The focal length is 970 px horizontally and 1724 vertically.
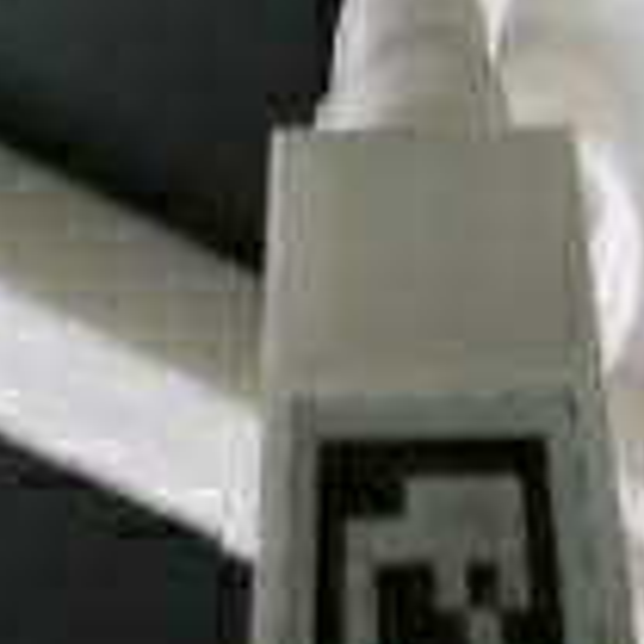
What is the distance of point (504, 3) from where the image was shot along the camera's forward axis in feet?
0.539

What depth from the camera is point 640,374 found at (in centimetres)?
20.9

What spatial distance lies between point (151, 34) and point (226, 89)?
1.7 centimetres

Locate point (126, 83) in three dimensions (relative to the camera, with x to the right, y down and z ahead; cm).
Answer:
(-4.2, -2.8, 21.4)

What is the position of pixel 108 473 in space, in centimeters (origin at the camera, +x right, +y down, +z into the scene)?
(-4.4, 1.8, 20.5)

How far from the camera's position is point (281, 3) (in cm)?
20.3

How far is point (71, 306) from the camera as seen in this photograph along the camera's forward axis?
0.199 meters

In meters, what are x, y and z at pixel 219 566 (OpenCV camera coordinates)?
(-0.026, 0.035, 0.249)

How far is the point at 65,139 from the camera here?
0.722 ft

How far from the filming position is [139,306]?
20.5 centimetres

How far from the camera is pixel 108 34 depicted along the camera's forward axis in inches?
8.32

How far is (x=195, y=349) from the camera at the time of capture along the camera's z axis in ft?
0.663

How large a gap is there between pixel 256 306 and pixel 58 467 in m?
0.064

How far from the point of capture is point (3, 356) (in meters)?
0.200

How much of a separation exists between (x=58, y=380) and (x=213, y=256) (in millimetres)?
38

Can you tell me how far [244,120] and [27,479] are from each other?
8.3 cm
